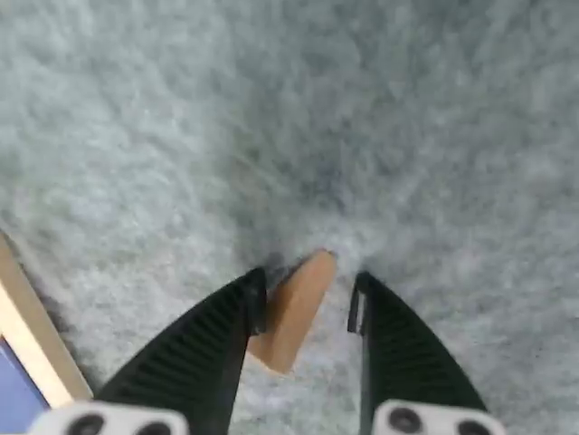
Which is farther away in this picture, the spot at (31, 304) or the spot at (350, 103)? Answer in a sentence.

The spot at (31, 304) is deeper.

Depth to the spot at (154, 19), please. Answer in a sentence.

The depth is 0.080m.

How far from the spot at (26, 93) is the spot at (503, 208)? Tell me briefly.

approx 0.113m

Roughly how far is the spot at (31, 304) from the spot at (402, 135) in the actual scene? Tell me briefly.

Around 0.113m, point to point.

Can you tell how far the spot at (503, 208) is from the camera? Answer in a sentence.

That's 0.101m.

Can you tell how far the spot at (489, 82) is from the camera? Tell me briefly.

Looks like 0.084m.

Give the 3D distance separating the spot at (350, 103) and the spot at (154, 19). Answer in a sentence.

They're about 0.042m apart.

